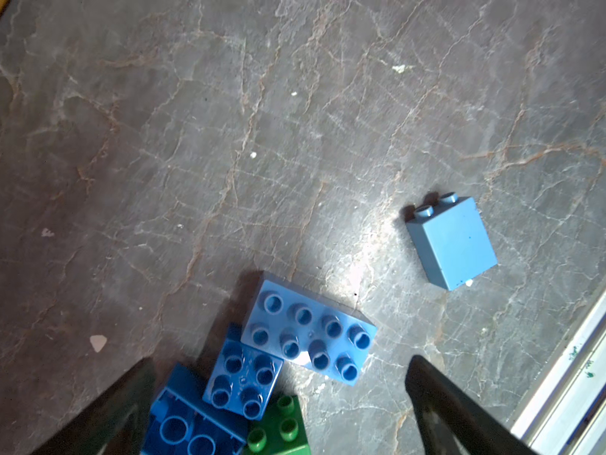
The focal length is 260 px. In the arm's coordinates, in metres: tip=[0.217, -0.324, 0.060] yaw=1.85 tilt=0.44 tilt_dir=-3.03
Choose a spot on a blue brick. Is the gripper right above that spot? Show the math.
Blue brick: pixel (446, 229)
Going straight down, the gripper lands at: (273, 334)
Gap right in the picture ≈ 0.094 m
Gap up in the picture ≈ 0.047 m
Picture right, in the arm's axes = (cos(yaw), sin(yaw)) = (cos(1.85), sin(1.85)) = (-0.276, 0.961)
Picture up, in the arm's axes = (-sin(yaw), cos(yaw)) = (-0.961, -0.276)
Move = gap right × picture right + gap up × picture up = 0.094 × (-0.276, 0.961) + 0.047 × (-0.961, -0.276) = (-0.071, 0.077) m
New position = tip + move = (0.217, -0.324) + (-0.071, 0.077) = (0.146, -0.247) m
Length of the move = √((-0.071)² + 0.077²) = 0.105 m
Lined up (within 0.02 m)? 0.105 ≥ 0.02, so no
